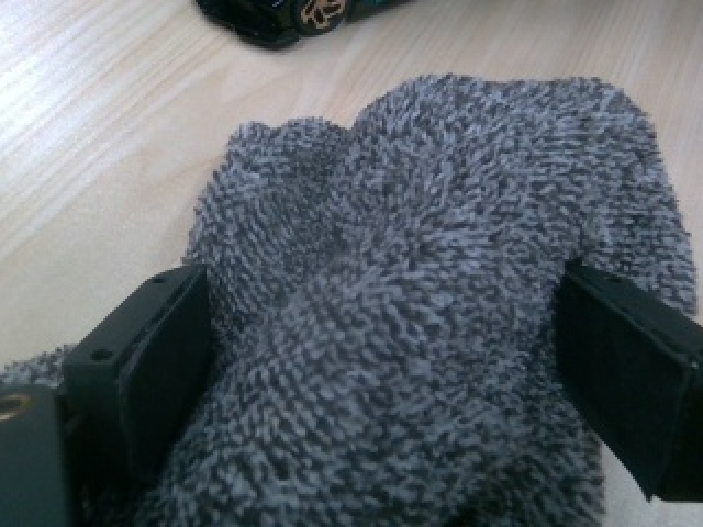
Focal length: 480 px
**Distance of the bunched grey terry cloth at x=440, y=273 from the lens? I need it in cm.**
7.3cm or so.

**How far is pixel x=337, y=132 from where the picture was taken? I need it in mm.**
That's 117mm.

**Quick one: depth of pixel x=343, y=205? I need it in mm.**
Its depth is about 95mm.

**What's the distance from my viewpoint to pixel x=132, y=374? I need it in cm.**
Pixel x=132, y=374 sits about 6.4cm away.

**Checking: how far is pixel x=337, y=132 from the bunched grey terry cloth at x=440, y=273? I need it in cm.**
5.8cm

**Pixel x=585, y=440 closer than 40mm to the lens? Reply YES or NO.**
NO.

